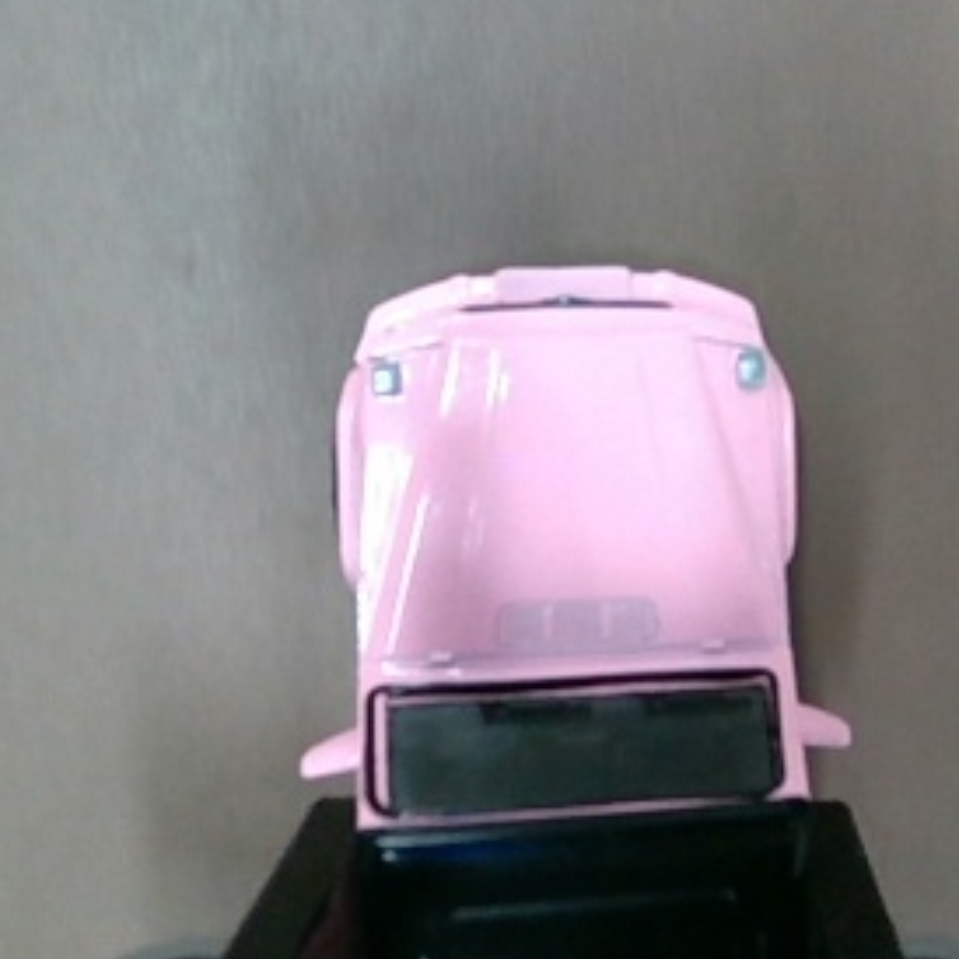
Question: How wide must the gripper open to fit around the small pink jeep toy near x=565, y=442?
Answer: 48 millimetres.

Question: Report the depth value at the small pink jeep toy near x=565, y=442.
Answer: 140 millimetres.

